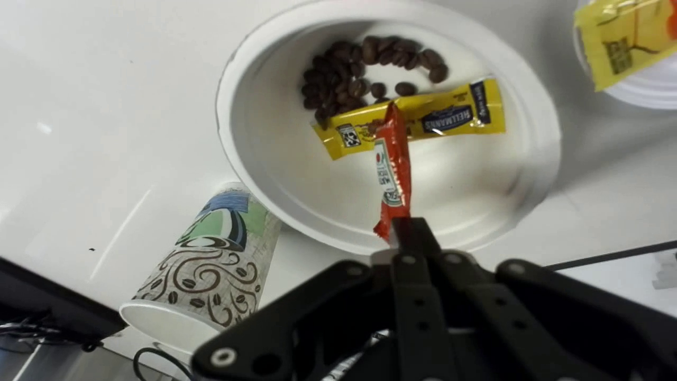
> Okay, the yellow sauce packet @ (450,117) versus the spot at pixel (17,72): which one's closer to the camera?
yellow sauce packet @ (450,117)
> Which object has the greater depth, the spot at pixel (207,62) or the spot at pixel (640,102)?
spot at pixel (207,62)
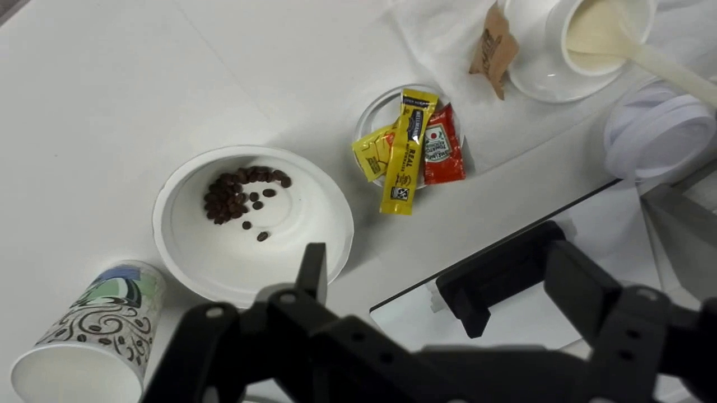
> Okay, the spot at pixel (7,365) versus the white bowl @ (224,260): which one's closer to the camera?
white bowl @ (224,260)
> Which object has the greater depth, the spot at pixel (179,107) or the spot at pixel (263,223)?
spot at pixel (263,223)
